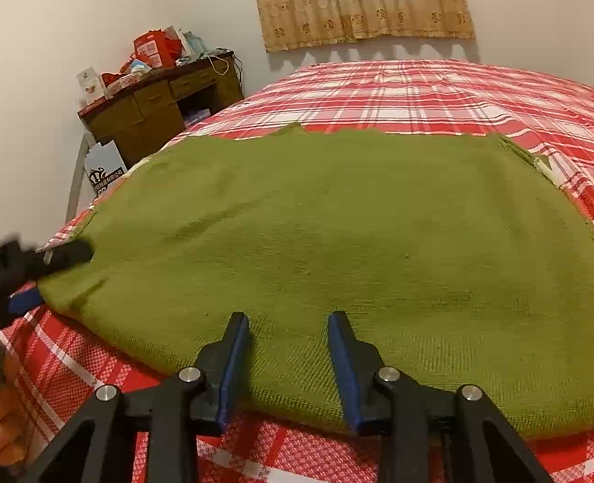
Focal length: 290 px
- Say the depth of pixel (396, 185).
- 16.8 cm
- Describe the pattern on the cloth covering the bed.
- Red and white plaid
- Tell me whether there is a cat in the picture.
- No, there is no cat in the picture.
- Give me the range from the camera to pixel (314, 187).
- 18.3 cm
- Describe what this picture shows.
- Black gripper jaws are in front of a green piece of fabric spread on a red and white plaid bedspread, with a cluttered brown desk and a patterned curtain in the background.
